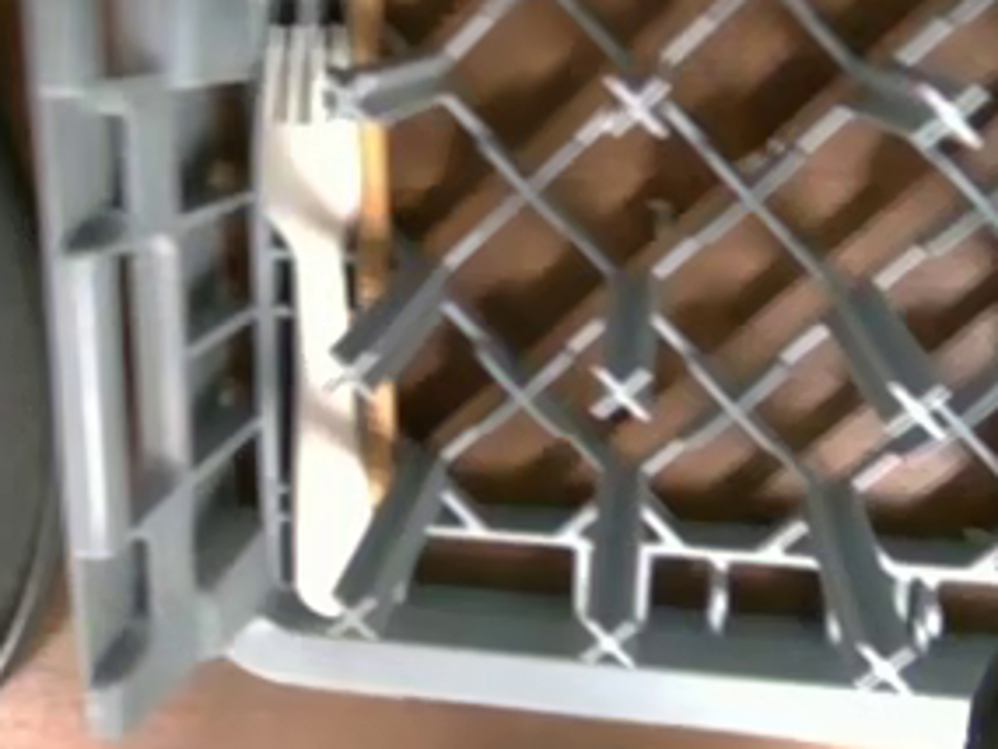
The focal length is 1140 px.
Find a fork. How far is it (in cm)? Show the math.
Position in the image: (306, 141)
Endpoints: (308, 25), (320, 609)
Apparent size = sqrt((320 - 308)**2 + (609 - 25)**2) = 584 px
Physical size ~ 15.8 cm
Depth = focal length * physical size / apparent size = 1140 * 15.8 / 584 = 30.8 cm
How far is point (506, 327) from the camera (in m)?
0.313
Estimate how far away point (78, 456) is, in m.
0.231
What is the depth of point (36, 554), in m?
0.350
